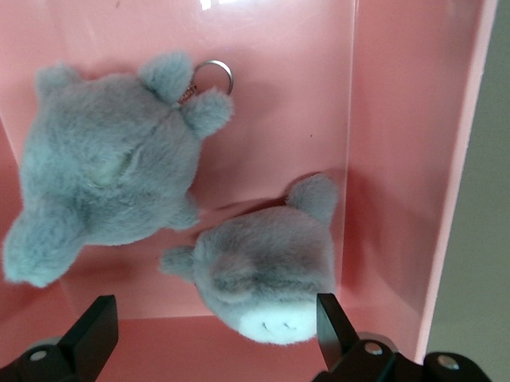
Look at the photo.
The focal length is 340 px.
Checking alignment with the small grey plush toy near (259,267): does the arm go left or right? Right.
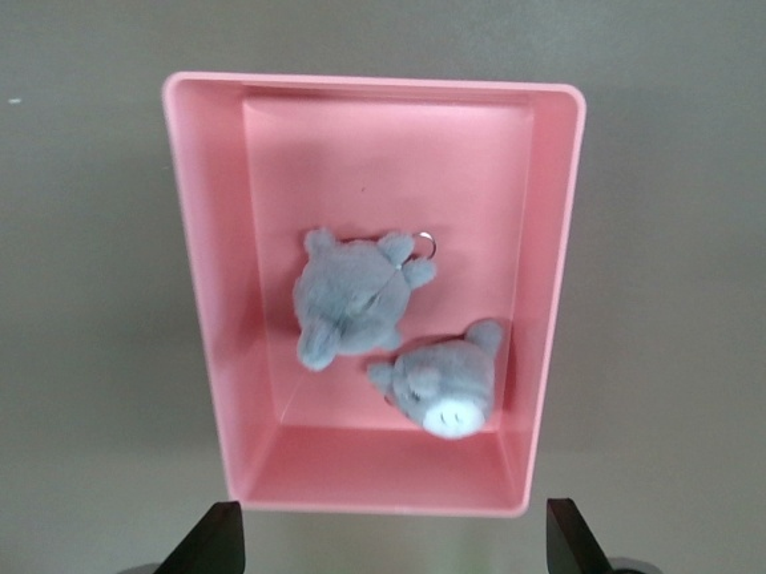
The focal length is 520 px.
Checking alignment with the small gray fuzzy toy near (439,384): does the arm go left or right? Right.
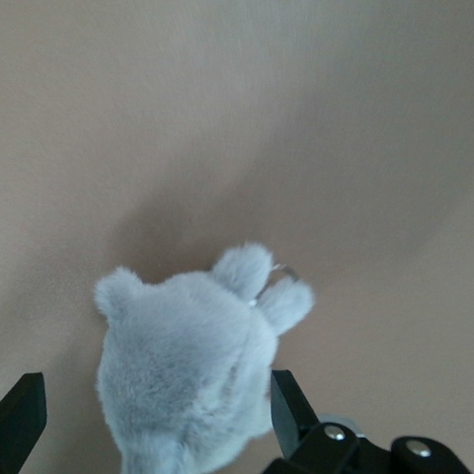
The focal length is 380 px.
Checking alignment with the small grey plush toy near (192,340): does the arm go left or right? Right.
